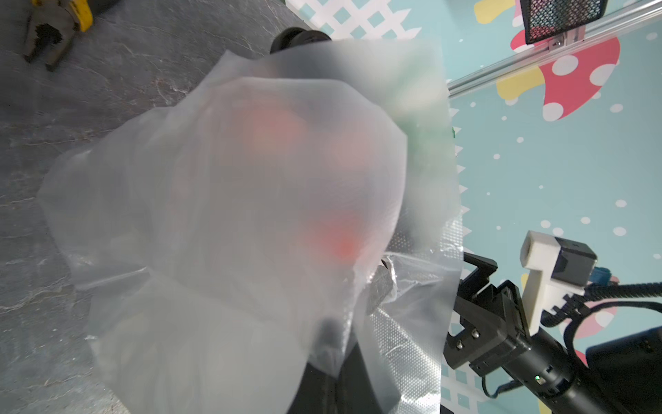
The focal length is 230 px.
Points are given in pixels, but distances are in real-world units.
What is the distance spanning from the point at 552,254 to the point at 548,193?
0.512 m

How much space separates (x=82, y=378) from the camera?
0.662 ft

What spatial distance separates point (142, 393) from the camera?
216 mm

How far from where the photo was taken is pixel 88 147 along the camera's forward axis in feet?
0.720

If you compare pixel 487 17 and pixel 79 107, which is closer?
pixel 79 107

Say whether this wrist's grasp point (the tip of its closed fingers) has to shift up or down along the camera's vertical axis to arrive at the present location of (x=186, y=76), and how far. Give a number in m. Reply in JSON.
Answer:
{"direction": "up", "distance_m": 0.198}

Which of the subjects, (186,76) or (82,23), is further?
(186,76)

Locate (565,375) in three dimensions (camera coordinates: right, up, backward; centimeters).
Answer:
(21.6, -15.1, -21.4)

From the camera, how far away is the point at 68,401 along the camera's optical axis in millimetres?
195

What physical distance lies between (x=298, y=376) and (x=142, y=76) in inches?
13.03

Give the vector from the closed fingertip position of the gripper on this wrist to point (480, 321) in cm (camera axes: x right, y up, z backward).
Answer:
(13.4, -5.2, -11.5)

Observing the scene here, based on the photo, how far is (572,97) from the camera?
0.562m

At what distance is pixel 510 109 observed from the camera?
644 mm

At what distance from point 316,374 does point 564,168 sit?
76.0 centimetres

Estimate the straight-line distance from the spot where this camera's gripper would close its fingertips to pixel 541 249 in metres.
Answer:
0.217

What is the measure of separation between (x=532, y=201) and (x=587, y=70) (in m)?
0.310

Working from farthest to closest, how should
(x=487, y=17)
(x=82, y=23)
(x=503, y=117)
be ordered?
(x=503, y=117), (x=487, y=17), (x=82, y=23)

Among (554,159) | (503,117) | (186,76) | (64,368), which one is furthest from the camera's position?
(503,117)

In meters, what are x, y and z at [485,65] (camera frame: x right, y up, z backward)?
(0.436, 0.362, -0.659)

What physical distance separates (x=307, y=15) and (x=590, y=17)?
47.0 centimetres

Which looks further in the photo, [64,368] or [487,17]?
[487,17]

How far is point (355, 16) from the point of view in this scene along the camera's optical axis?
51.0 centimetres

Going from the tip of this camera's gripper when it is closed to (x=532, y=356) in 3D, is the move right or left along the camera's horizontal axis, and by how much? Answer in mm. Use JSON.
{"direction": "right", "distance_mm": 184}

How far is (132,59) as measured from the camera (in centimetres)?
25.3

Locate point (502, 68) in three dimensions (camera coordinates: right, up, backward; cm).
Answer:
(47.7, 34.8, -64.8)

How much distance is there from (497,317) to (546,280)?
54 millimetres

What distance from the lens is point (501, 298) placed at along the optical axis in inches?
9.21
